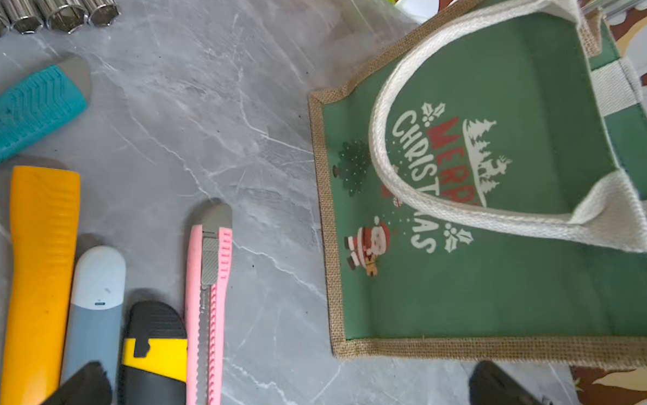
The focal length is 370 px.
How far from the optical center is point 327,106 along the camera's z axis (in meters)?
0.411

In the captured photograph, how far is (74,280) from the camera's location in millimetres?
201

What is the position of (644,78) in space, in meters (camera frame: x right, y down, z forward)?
(0.567, -0.211, 0.700)

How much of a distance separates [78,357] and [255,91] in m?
0.251

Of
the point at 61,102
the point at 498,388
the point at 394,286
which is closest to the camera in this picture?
the point at 498,388

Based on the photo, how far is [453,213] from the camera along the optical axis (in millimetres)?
233

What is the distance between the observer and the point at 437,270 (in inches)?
11.49

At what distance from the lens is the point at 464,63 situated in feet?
0.971

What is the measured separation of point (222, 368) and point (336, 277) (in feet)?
0.445

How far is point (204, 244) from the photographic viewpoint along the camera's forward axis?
0.847 feet

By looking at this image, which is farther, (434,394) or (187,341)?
(434,394)

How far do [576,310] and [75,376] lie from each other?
0.782 ft

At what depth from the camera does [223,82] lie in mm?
325

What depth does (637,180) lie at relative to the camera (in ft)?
1.111

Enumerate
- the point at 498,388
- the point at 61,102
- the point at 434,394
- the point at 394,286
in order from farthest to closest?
the point at 434,394, the point at 394,286, the point at 61,102, the point at 498,388

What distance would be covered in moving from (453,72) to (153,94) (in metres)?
0.242

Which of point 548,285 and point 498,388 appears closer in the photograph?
point 498,388

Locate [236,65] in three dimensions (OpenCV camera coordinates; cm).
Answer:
(-8.6, -12.5, 34.2)

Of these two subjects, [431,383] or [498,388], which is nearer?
[498,388]

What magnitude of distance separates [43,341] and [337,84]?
1.229 feet

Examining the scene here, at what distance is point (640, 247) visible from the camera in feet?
0.619

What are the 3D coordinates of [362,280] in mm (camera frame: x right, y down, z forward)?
(34, 67, 353)

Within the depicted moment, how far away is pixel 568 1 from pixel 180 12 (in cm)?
29.5
